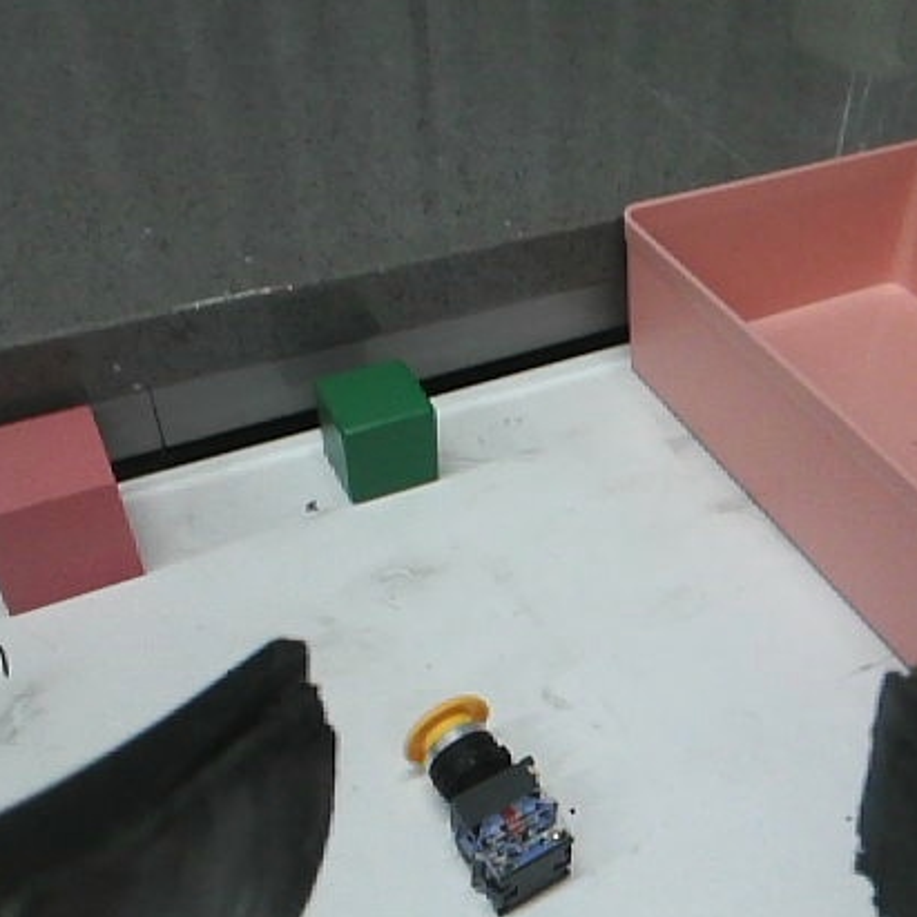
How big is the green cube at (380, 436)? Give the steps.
True span ≈ 6.5 cm
Edges: (365, 369), (393, 491)
Span in the image = √((393 - 365)² + (491 - 369)²) = 125 px
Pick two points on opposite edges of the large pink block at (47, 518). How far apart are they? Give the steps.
True span ≈ 8.2 cm
Edges: (17, 425), (73, 597)
Span in the image = √((73 - 17)² + (597 - 425)²) = 181 px
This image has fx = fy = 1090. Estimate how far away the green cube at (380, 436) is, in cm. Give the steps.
Depth = focal length · true span / span in the image = 1090 · 6.5 / 125 = 56.7 cm
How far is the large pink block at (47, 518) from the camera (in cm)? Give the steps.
Depth = focal length · true span / span in the image = 1090 · 8.2 / 181 = 49.4 cm
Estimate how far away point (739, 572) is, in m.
0.549
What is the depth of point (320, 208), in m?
0.608
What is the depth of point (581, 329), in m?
0.667
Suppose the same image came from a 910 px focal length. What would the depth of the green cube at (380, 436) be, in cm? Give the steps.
Depth = focal length · true span / span in the image = 910 · 6.5 / 125 = 47.3 cm
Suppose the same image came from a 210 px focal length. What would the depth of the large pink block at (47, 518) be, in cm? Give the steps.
Depth = focal length · true span / span in the image = 210 · 8.2 / 181 = 9.5 cm
